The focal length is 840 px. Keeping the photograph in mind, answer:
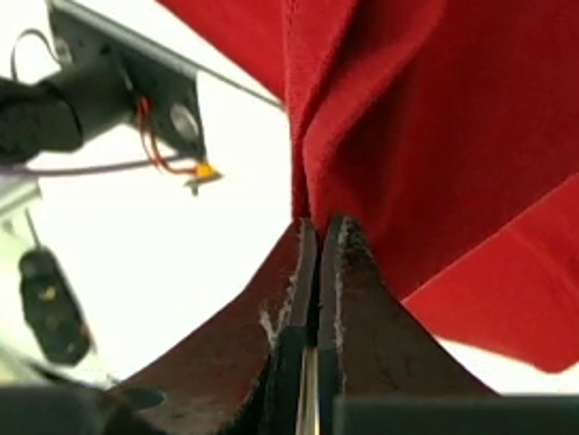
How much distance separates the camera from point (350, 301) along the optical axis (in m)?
0.102

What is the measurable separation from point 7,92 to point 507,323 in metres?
0.374

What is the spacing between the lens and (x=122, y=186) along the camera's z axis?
816 mm

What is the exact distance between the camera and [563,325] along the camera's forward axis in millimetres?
450

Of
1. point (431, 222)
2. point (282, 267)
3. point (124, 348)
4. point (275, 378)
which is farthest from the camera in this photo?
point (124, 348)

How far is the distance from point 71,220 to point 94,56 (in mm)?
323

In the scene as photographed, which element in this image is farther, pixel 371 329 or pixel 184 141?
pixel 184 141

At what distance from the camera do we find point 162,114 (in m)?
0.675

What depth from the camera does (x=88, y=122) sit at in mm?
655

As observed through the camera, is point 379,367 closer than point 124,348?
Yes

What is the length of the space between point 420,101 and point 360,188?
0.027m

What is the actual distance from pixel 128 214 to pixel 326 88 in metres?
0.690

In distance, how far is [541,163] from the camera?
7.50 inches

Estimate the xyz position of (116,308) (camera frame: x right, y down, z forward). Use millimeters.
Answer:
(-199, 102, 1010)

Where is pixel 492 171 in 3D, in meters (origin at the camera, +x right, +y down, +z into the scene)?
(0.046, -0.010, 0.187)

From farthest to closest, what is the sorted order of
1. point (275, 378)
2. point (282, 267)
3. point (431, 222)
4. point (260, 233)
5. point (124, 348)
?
point (124, 348)
point (260, 233)
point (431, 222)
point (282, 267)
point (275, 378)

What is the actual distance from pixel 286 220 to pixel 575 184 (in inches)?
10.50

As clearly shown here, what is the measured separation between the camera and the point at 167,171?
2.345 ft

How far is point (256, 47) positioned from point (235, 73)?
4.6 cm

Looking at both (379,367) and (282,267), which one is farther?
(282,267)

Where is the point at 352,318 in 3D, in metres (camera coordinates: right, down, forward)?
(0.007, 0.011, 0.096)

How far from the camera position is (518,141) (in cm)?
19.0

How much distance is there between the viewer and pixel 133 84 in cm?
68.2
